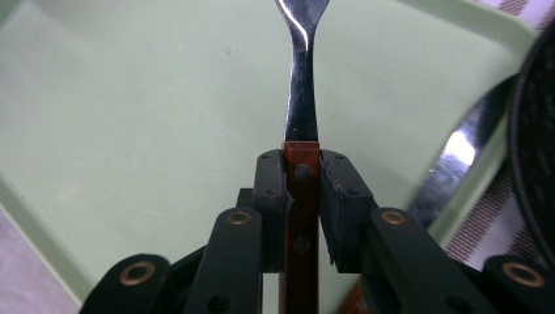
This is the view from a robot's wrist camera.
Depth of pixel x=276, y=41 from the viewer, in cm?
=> 18.9
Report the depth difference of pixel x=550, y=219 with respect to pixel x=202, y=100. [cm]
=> -7.6
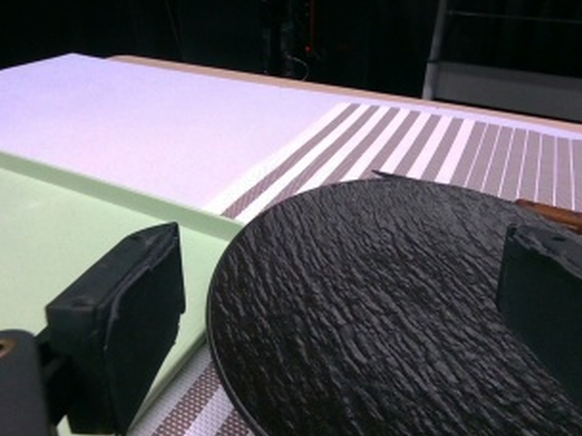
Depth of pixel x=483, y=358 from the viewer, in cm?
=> 17.8
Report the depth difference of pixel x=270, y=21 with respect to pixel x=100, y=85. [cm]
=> 123.8
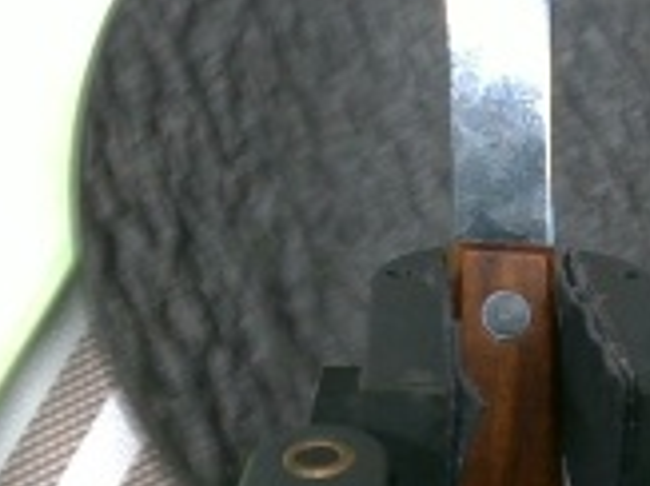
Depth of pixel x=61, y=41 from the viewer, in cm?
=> 20.6
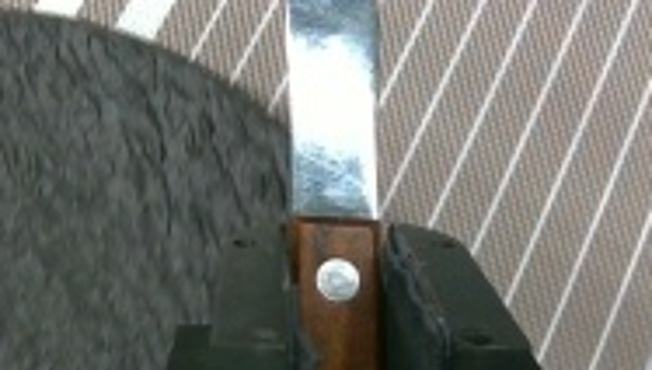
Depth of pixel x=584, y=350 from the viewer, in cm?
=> 19.2
